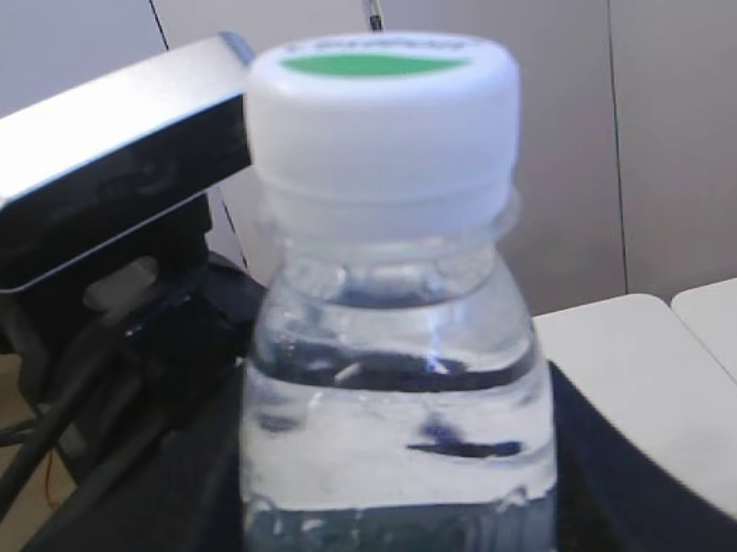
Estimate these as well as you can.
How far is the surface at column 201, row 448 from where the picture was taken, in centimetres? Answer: 9.0 cm
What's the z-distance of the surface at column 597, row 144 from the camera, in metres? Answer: 1.057 m
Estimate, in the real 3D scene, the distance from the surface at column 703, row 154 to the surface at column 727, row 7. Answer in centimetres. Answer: 22.3 cm
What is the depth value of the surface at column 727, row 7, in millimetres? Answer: 908 mm
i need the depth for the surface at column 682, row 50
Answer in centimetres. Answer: 95.0 cm
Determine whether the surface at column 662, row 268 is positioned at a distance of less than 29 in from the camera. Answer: No
